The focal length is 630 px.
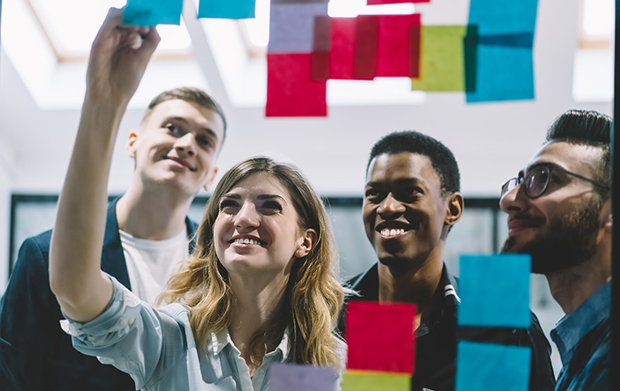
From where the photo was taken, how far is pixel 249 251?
114cm

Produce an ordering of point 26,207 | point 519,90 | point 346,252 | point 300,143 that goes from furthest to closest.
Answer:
1. point 346,252
2. point 300,143
3. point 26,207
4. point 519,90

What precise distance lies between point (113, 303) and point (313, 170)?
6.69ft

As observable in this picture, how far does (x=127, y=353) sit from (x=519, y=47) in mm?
747

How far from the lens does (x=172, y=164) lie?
4.72 ft

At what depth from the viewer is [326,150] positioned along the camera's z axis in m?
2.80

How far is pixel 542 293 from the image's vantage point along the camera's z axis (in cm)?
333

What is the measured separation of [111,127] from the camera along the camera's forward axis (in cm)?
86

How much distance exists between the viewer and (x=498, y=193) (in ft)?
9.59

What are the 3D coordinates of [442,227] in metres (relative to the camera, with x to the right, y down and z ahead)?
(0.26, 0.06, 1.23)

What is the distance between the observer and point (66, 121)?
218 centimetres

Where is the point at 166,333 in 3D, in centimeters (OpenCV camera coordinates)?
(-25, 24, 111)

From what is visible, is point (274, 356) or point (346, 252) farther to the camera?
point (346, 252)

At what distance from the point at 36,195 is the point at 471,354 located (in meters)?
1.90

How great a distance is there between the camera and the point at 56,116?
7.07ft

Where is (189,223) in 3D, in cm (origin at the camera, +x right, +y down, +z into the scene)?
(-31, 7, 162)

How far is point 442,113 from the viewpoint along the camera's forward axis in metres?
2.38

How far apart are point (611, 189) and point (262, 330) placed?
2.25 feet

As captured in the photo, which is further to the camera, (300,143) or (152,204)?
(300,143)

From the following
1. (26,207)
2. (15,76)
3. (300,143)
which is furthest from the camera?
(300,143)

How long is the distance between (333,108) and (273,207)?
1455 millimetres

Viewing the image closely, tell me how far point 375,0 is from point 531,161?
0.36 m

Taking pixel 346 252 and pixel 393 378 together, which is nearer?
pixel 393 378
